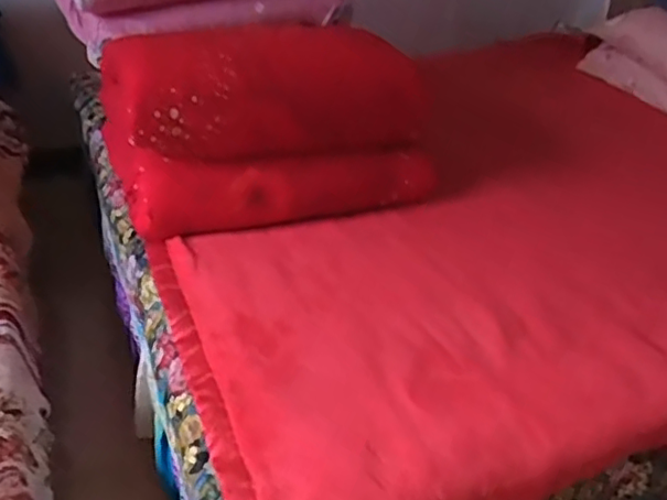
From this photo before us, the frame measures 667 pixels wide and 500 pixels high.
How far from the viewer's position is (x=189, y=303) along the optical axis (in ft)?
3.637

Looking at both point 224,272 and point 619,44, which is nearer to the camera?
point 224,272

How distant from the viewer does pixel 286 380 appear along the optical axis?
981mm

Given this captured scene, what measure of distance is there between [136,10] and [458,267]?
88.2 centimetres

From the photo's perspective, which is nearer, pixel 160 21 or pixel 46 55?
pixel 160 21

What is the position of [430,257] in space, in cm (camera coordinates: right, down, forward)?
(19.1, 1.4, 127.9)

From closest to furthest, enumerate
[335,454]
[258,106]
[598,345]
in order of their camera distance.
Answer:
[335,454]
[598,345]
[258,106]

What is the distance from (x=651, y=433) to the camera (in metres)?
0.976

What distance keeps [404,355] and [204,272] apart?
0.394 m

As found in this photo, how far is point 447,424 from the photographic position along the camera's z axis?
0.937 metres

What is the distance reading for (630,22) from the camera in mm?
2196

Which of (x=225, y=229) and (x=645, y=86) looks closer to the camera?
(x=225, y=229)

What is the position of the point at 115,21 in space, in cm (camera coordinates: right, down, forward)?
(-47.2, -49.5, 140.5)

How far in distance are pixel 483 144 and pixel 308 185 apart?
45.4cm

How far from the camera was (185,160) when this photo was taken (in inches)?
46.93

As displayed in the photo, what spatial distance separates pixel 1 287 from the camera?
4.281 feet

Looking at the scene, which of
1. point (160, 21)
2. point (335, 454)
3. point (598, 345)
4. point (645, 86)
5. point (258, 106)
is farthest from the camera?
point (645, 86)

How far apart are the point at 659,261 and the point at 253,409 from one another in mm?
999

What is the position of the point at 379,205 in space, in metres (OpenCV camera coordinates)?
(0.102, -0.098, 1.432)

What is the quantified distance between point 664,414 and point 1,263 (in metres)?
1.280

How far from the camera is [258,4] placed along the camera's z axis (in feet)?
4.897

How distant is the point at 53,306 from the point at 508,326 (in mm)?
1821

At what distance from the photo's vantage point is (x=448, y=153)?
5.039ft
